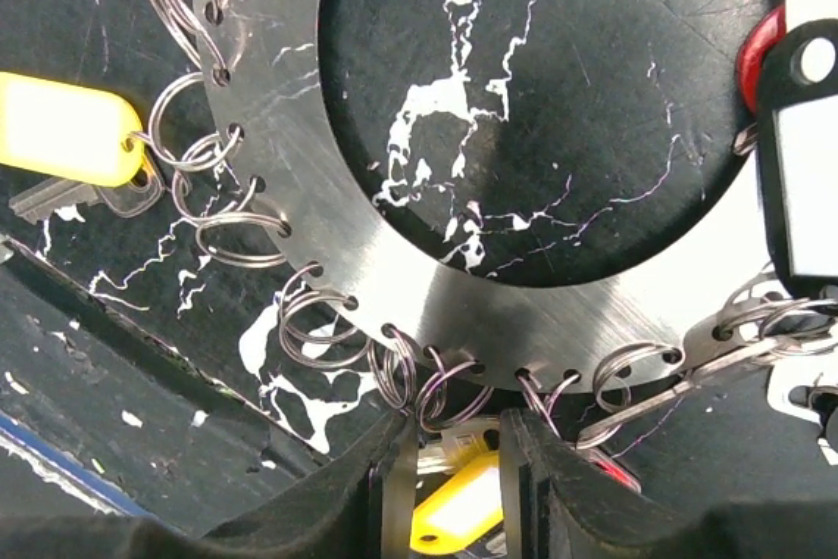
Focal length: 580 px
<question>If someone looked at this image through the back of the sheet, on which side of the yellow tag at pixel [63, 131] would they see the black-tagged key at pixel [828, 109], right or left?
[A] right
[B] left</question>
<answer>[B]</answer>
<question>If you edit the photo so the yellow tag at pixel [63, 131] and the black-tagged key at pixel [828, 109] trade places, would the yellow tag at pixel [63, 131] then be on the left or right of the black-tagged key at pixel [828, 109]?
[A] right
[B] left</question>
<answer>[A]</answer>
